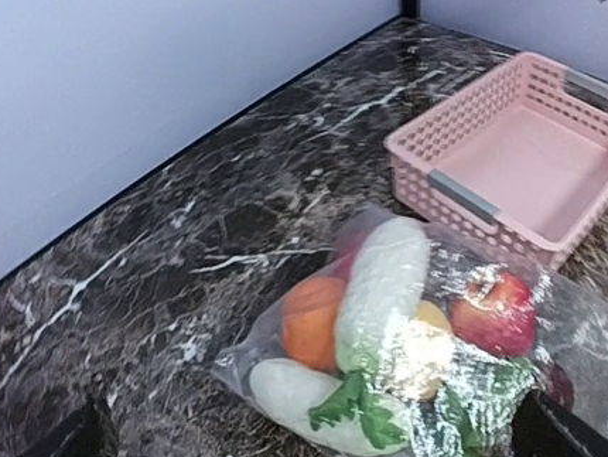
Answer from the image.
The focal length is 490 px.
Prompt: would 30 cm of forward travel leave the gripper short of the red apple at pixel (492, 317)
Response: no

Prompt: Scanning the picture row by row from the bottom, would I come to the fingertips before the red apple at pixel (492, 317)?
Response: yes

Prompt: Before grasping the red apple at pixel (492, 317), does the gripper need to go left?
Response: no

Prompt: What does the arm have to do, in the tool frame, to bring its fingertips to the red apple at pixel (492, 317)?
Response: right 13.3 cm, down 14.4 cm, forward 19.3 cm

